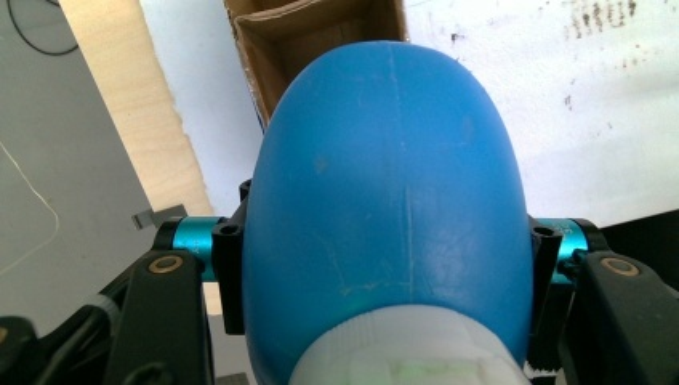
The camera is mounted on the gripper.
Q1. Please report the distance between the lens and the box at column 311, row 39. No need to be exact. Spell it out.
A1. fourteen inches

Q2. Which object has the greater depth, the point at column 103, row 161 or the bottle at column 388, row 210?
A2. the point at column 103, row 161

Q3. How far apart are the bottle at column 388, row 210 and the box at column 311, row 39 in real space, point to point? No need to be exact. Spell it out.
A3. thirteen inches

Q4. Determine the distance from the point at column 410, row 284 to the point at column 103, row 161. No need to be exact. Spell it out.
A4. forty-nine inches

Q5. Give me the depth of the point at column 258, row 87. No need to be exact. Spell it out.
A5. nine inches

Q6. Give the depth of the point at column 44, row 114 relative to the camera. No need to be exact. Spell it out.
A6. forty inches

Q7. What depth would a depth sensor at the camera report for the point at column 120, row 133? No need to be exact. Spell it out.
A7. fifteen inches

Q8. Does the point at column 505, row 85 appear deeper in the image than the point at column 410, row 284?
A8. yes

